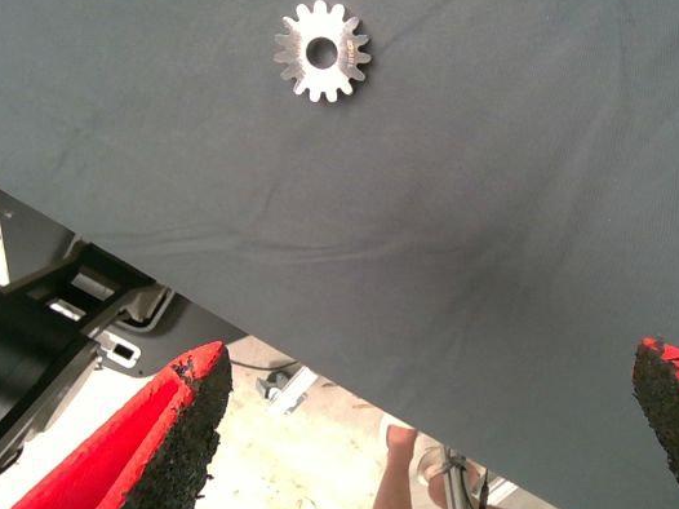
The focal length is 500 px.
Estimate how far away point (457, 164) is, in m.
0.305
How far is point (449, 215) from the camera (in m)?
0.319
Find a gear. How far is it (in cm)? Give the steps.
Position in the image: (315, 25)
Endpoints: (299, 5), (341, 91)
Size in pixels = √((341 - 299)² + (91 - 5)²) = 96 px
Actual size ≈ 5.0 cm
Distance = focal length × actual size / size in pixels = 500 × 5.0 / 96 = 26.0 cm
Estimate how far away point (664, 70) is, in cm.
28.2
